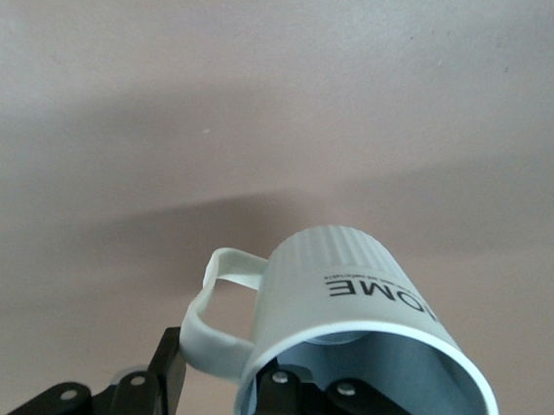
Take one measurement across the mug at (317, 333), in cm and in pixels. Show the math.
True size ≈ 9.1 cm
Endpoints: (180, 333), (447, 333)
Apparent size = 447 − 180 = 267 px
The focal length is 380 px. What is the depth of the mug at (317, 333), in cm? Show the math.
Depth = focal length × true size / apparent size = 380 × 9.1 / 267 = 13.0 cm
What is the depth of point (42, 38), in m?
0.281
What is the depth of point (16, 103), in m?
0.299
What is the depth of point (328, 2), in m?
0.266
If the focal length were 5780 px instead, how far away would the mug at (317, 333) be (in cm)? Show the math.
Depth = focal length × true size / apparent size = 5780 × 9.1 / 267 = 197.0 cm
